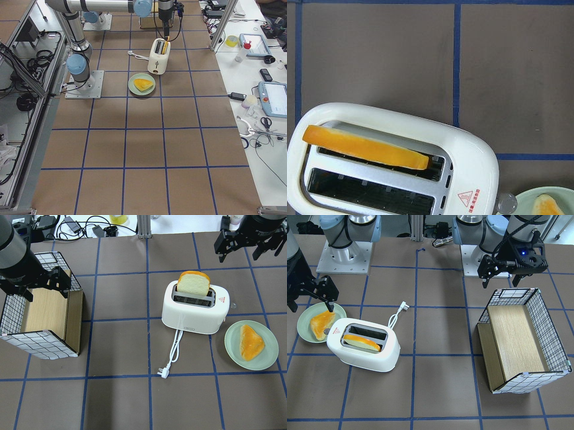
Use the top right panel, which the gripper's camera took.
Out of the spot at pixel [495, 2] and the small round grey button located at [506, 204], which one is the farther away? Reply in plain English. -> Comparing the small round grey button located at [506, 204] and the spot at pixel [495, 2], the more distant object is the spot at pixel [495, 2].
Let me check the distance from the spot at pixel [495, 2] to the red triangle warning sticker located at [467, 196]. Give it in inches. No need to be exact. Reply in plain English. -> Measured in 3D, the distance from the spot at pixel [495, 2] to the red triangle warning sticker located at [467, 196] is 12 in.
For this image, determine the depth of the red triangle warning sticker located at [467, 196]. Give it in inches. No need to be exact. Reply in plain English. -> The distance from the camera to the red triangle warning sticker located at [467, 196] is 12 in.
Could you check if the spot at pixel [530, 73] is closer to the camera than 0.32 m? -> No
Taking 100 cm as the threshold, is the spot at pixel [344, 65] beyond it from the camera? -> No
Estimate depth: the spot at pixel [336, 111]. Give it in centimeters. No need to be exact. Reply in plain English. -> Relative to the camera, the spot at pixel [336, 111] sits at a depth of 33 cm.
